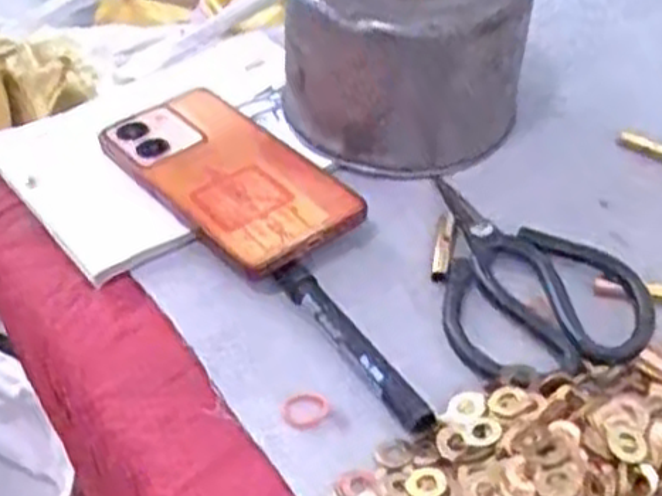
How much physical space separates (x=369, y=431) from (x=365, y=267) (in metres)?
0.10

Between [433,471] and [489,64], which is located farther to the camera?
[489,64]

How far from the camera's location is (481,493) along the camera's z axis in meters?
0.39

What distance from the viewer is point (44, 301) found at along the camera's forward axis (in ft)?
1.69

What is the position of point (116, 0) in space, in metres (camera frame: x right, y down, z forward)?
(-0.265, -0.306, 1.213)

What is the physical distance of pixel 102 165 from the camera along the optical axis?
20.49 inches

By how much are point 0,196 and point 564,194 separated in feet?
1.00

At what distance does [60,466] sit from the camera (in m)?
0.74

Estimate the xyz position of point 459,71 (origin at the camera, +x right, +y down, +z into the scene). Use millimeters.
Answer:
(68, -93, 524)

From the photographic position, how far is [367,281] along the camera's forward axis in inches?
19.37

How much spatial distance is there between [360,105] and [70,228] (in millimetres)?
171

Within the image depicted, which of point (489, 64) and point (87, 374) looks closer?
point (87, 374)

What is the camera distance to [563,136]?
574mm

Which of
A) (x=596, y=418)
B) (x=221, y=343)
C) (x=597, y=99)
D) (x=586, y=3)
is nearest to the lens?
(x=596, y=418)

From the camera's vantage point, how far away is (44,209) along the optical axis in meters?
0.51

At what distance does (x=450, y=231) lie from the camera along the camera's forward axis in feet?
1.67

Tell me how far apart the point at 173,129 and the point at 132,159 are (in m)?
0.04

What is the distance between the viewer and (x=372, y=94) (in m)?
0.54

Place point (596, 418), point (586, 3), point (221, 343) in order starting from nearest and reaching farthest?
point (596, 418)
point (221, 343)
point (586, 3)

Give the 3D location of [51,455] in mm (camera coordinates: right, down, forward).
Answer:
(-212, 158, 738)

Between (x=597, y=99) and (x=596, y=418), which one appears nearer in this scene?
(x=596, y=418)

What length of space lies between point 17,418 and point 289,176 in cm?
34.1

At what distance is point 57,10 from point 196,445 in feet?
2.81
